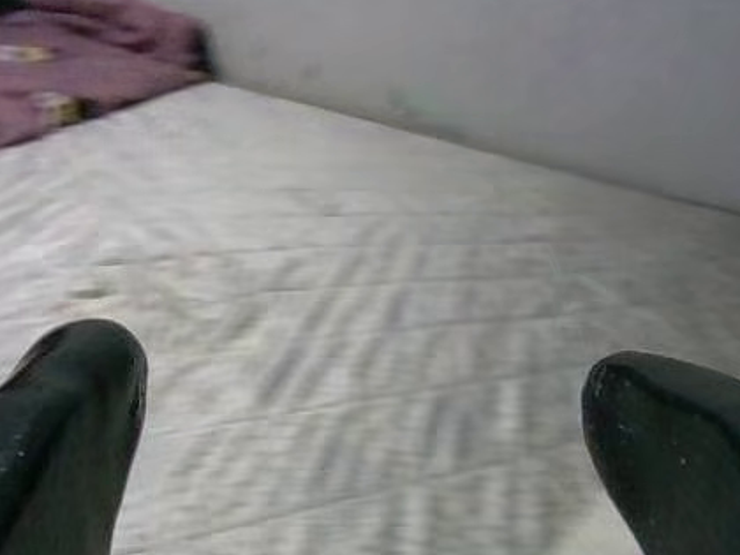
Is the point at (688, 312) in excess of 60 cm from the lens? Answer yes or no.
Yes.
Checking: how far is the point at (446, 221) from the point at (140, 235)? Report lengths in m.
~0.455 m
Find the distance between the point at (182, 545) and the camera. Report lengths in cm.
That's 43.1 cm.
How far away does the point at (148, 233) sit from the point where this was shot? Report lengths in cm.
That's 82.2 cm.
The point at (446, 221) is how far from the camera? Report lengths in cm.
Around 106.6 cm.
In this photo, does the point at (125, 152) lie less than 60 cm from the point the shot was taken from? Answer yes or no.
No.
